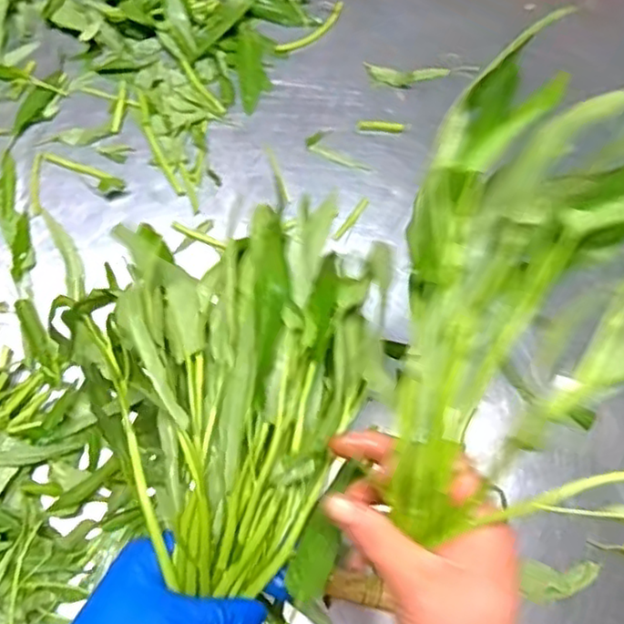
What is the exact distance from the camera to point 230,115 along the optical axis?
0.706 m

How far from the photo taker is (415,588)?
0.313 meters

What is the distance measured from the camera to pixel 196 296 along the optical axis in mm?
406

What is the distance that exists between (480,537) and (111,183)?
0.513 meters

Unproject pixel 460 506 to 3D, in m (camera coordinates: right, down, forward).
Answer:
(0.070, 0.091, 0.315)

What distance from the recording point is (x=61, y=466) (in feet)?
1.888

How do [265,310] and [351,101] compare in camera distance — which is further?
[351,101]

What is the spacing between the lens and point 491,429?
0.626 m

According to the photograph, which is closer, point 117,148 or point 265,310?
point 265,310

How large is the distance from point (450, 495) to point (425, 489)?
0.012 meters

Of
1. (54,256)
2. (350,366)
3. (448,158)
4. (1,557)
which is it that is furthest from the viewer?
(54,256)

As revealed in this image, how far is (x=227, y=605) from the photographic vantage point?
375 millimetres

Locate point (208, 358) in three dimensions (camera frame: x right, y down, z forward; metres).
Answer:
(-0.062, 0.028, 0.390)

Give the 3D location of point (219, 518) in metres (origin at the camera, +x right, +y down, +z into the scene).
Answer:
(-0.053, 0.118, 0.375)

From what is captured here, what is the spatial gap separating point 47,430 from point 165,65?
40.2 cm

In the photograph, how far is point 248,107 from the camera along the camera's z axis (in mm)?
712

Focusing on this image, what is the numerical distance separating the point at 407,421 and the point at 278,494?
102 mm

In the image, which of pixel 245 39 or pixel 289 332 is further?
pixel 245 39

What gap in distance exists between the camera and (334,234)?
2.234 feet

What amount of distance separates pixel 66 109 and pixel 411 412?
55.1 cm

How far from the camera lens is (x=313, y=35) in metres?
0.739

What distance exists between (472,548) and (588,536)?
34.1 centimetres

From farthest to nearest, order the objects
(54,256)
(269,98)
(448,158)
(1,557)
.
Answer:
1. (269,98)
2. (54,256)
3. (1,557)
4. (448,158)
